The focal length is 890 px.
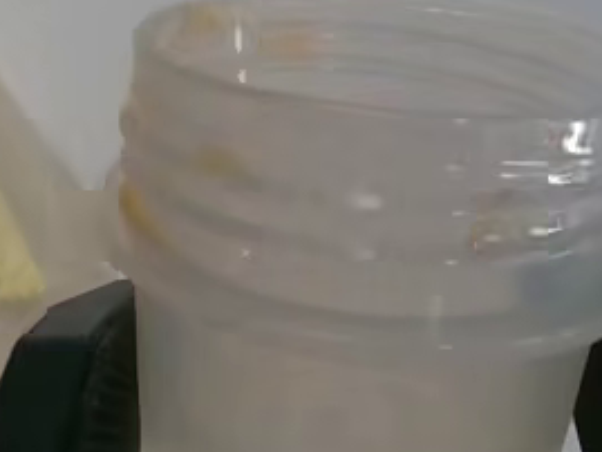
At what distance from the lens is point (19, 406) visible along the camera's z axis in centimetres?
6.8

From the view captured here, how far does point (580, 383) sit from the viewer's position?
8.6 cm

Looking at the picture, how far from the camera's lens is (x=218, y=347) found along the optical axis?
7.9cm

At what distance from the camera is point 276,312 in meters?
0.078

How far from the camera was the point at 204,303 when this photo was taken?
7.9 centimetres

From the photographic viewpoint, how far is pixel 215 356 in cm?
8.0

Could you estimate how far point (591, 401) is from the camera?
3.38 inches
